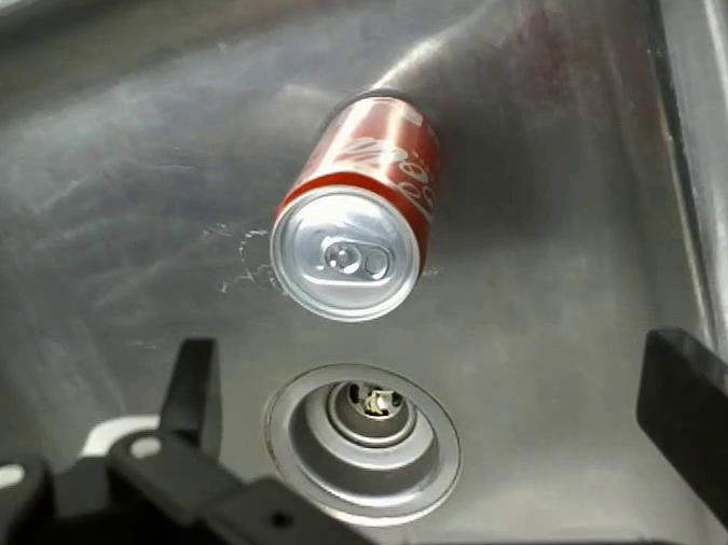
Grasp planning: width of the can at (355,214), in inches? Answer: I'd put it at 2.0 in.
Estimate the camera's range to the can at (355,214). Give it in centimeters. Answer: Maybe 27.1 cm.
